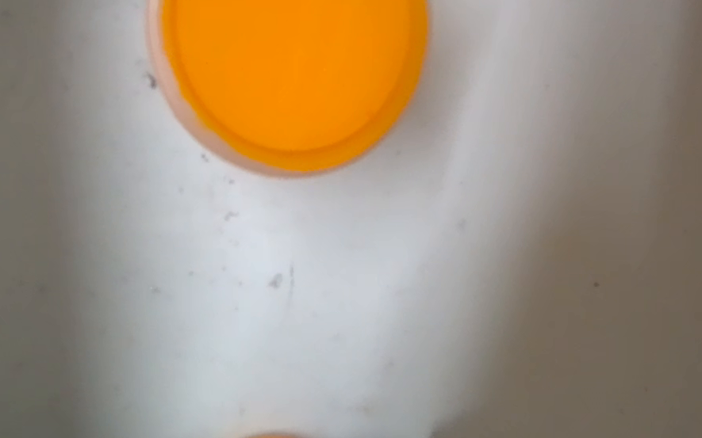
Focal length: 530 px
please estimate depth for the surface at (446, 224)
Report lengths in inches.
4
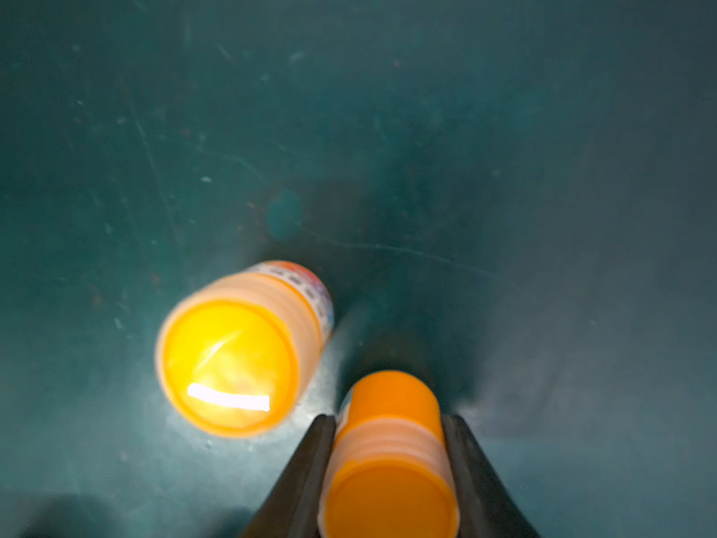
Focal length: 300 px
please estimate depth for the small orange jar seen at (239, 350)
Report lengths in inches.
3
